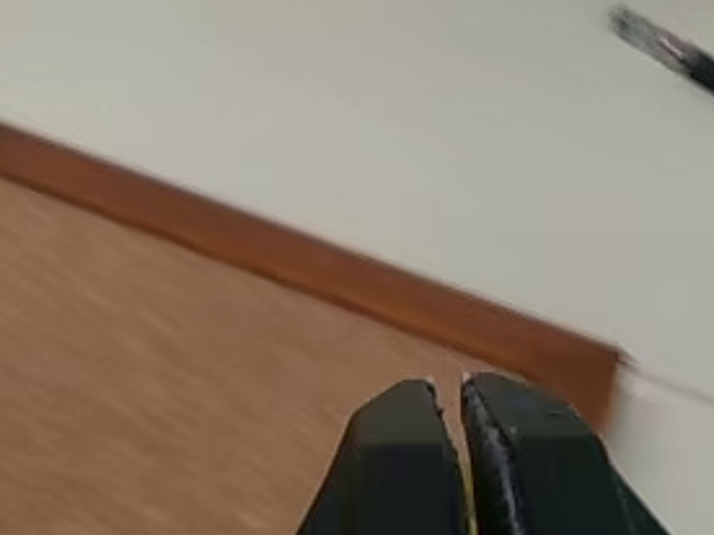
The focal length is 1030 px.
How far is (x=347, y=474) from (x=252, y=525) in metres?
0.11

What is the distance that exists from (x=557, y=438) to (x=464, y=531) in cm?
1.4

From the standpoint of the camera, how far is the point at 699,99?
367 millimetres

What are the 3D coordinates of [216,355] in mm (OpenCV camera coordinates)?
(-29, 19, 213)

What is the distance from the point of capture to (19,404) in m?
0.20

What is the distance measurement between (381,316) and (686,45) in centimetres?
22.5

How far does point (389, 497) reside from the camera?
7.1 centimetres

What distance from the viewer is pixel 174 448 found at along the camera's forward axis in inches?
7.59

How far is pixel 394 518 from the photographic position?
70 mm

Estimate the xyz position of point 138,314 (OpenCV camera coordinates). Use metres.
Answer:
(-0.047, 0.010, 0.220)

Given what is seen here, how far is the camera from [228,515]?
0.18 meters

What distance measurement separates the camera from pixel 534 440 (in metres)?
0.08

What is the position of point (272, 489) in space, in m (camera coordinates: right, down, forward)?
(-0.016, 0.042, 0.189)

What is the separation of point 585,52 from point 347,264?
182 millimetres

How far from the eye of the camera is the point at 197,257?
9.36 inches

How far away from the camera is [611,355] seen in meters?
0.23
